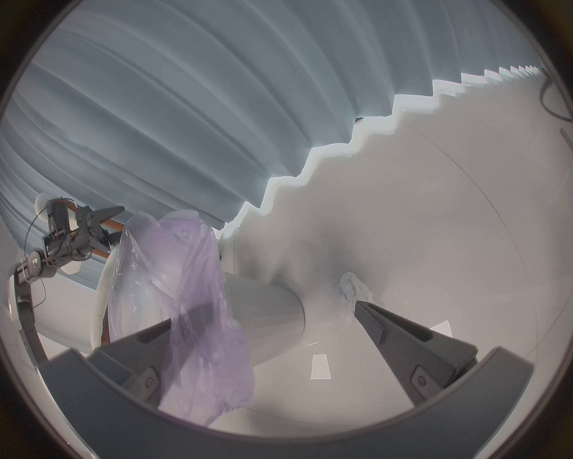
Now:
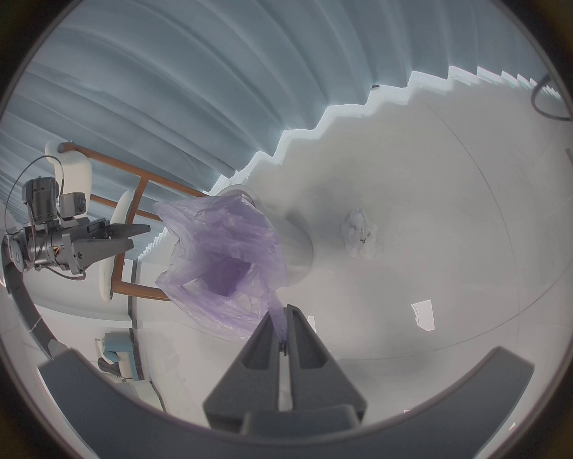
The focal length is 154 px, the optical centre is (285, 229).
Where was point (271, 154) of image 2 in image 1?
[258, 206]
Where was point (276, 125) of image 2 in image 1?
[261, 174]
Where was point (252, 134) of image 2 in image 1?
[235, 187]
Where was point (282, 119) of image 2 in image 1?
[266, 168]
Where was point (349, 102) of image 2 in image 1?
[333, 142]
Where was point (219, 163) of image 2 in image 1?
[207, 217]
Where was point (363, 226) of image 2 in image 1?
[356, 299]
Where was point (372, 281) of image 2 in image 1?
[374, 350]
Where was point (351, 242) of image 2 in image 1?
[346, 311]
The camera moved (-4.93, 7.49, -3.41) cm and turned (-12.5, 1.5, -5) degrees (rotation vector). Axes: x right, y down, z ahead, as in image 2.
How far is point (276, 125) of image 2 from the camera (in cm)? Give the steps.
In image 1: (261, 174)
Lens distortion: too large to triangulate
Depth ≈ 53.2 cm
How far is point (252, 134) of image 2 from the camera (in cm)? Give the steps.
In image 1: (235, 187)
Lens distortion: too large to triangulate
Depth ≈ 49.2 cm
